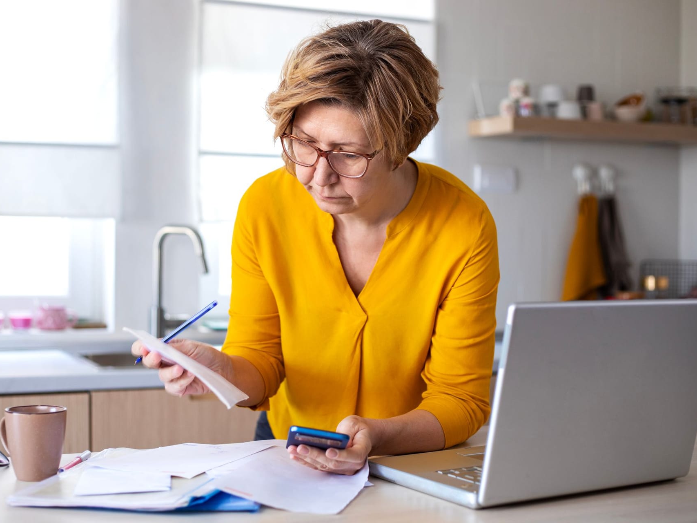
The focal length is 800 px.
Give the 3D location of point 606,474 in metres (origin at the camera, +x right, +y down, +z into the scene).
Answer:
(0.33, 0.27, 1.04)

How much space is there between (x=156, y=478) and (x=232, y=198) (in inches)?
76.1

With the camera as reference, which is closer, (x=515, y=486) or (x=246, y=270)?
(x=515, y=486)

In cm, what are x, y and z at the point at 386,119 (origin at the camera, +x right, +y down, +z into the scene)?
(6, -23, 130)

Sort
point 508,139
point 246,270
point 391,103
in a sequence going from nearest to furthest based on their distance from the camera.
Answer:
point 391,103 < point 246,270 < point 508,139

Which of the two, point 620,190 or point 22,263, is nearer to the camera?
point 22,263

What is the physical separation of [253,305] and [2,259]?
1.68 meters

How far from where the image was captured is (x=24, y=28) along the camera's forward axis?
2620 mm

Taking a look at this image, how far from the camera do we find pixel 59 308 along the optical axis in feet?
8.90

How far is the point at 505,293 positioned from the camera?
10.7ft

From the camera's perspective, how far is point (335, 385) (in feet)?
4.97

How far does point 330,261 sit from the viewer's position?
5.00ft

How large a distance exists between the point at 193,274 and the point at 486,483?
204 centimetres

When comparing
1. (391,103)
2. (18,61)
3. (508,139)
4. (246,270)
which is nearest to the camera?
(391,103)

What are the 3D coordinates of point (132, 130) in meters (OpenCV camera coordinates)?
(-0.74, -0.45, 2.75)

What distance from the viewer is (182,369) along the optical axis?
3.85 ft

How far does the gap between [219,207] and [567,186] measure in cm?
149

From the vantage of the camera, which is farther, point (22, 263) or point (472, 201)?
point (22, 263)

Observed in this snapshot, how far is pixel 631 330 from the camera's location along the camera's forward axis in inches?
38.9

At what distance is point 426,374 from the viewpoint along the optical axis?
152 cm

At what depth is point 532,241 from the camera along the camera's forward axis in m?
3.32

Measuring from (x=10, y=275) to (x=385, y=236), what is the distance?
6.03 feet

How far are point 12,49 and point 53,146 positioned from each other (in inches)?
13.2
